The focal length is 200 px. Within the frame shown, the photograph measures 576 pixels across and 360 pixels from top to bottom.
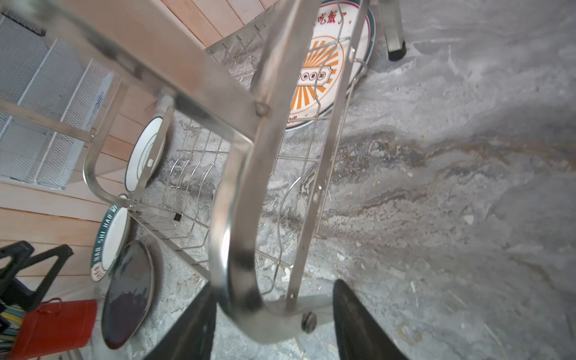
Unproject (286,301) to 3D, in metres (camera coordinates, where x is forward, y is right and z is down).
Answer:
(0.101, 0.006, 0.058)

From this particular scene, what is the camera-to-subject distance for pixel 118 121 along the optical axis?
64.4cm

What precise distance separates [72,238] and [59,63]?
0.419 meters

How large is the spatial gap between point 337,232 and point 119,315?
0.433 m

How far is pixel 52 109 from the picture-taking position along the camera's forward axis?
455mm

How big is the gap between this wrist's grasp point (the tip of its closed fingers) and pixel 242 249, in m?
0.043

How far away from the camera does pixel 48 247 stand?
518mm

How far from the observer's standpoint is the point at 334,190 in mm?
204

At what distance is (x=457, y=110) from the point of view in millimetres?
162

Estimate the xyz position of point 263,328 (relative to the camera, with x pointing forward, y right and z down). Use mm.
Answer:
(78, -4, 55)

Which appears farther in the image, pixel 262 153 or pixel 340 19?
pixel 340 19

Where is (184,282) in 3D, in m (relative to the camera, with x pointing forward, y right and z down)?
(0.305, -0.136, 0.150)

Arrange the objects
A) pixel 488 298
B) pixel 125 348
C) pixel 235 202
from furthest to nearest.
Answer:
pixel 125 348 > pixel 488 298 > pixel 235 202

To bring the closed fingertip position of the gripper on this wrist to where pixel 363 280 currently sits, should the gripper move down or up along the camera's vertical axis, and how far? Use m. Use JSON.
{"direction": "down", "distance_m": 0.029}

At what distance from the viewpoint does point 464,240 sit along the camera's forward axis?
0.137 m

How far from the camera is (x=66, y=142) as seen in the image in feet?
1.538

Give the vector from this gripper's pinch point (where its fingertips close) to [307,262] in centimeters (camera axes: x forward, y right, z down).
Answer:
(10.5, 3.4, 2.9)

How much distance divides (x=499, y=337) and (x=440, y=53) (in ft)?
0.665

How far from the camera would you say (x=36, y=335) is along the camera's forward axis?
38.9 centimetres

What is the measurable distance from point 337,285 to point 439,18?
0.249m

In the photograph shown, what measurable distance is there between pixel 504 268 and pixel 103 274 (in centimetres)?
66.2

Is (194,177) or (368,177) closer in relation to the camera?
(368,177)

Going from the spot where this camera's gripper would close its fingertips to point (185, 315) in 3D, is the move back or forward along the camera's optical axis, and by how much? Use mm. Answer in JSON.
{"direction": "back", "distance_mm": 29}

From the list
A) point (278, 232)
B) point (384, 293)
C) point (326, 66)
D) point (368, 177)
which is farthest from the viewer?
point (326, 66)

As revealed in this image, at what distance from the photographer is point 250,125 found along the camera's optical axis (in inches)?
2.46

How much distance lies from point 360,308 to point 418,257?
0.352 ft

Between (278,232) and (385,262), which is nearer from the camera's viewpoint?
(385,262)
